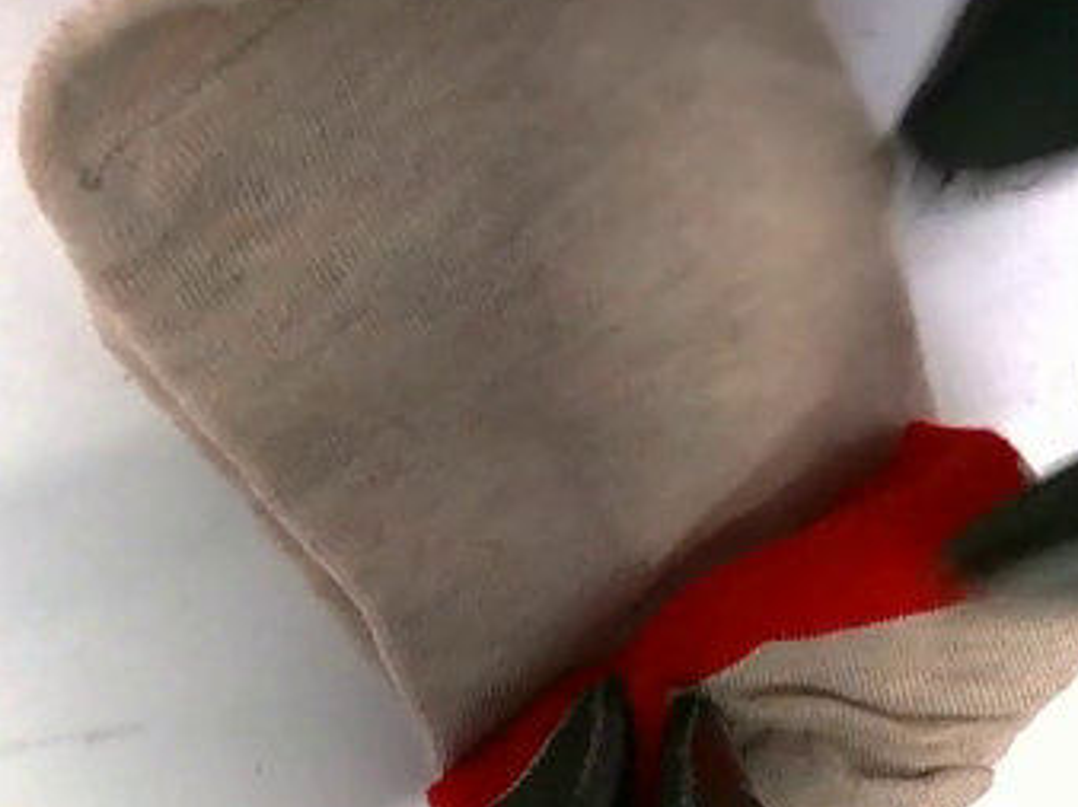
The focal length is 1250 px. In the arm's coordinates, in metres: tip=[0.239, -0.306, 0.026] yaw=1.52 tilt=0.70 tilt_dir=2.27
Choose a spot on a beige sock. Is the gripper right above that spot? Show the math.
Beige sock: pixel (460, 180)
Going straight down, the gripper lands at: (589, 657)
Error right in the image: about -0.015 m
Error up in the image: about 0.061 m
Image right, in the arm's axes = (cos(yaw), sin(yaw)) = (cos(1.52), sin(1.52)) = (0.051, 0.999)
Image up, in the arm's axes = (-sin(yaw), cos(yaw)) = (-0.999, 0.051)
Move = error right * image right + error up * image up = -0.015 * (0.051, 0.999) + 0.061 * (-0.999, 0.051) = (-0.062, -0.012) m
Goal = tip + move = (0.239, -0.306) + (-0.062, -0.012) = (0.177, -0.318) m
Distance to move = sqrt((-0.062)^2 + (-0.012)^2) = 0.063 m
Lined up (within 0.02 m)? 0.063 >= 0.02, so no
